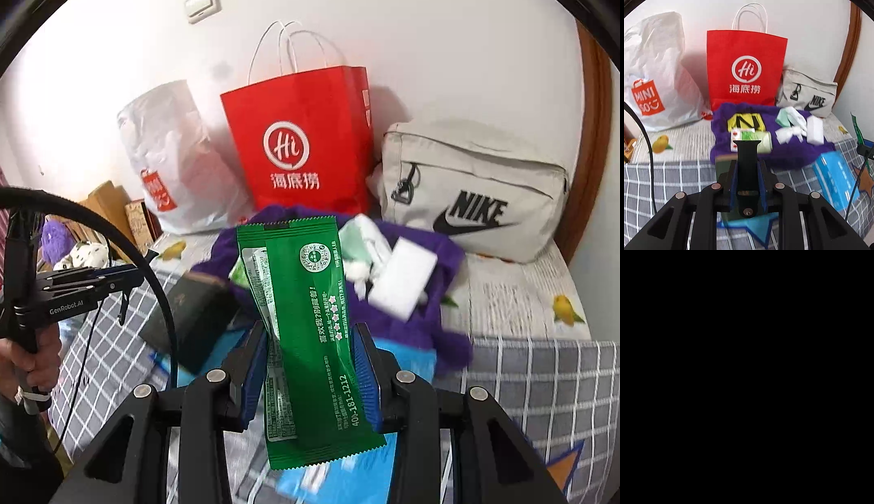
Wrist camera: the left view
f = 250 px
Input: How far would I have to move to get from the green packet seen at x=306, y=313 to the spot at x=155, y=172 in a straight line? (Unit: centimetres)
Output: approximately 45 centimetres
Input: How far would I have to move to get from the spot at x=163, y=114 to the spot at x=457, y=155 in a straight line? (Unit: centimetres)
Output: approximately 48 centimetres
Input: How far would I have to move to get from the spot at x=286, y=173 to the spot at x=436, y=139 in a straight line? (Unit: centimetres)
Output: approximately 25 centimetres
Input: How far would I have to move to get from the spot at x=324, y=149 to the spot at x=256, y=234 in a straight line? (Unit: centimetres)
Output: approximately 29 centimetres
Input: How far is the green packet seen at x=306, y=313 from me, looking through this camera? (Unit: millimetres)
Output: approximately 109 millimetres
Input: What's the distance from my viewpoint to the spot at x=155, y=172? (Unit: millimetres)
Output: approximately 394 millimetres
